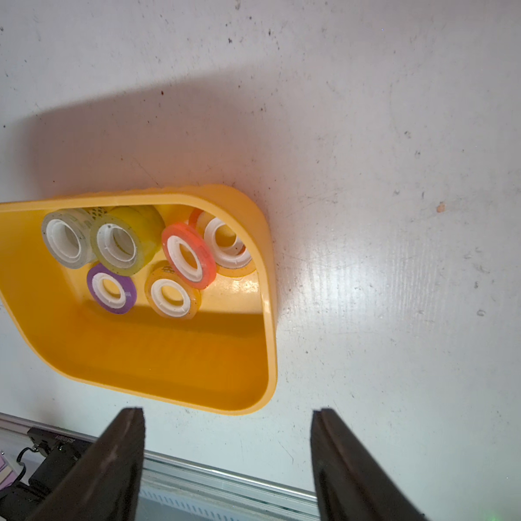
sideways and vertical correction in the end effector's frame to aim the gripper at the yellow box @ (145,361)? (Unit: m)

The gripper should go 0.088 metres to the left and 0.117 metres down.

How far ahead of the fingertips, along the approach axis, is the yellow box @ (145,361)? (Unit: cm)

Looks like 14.7 centimetres.

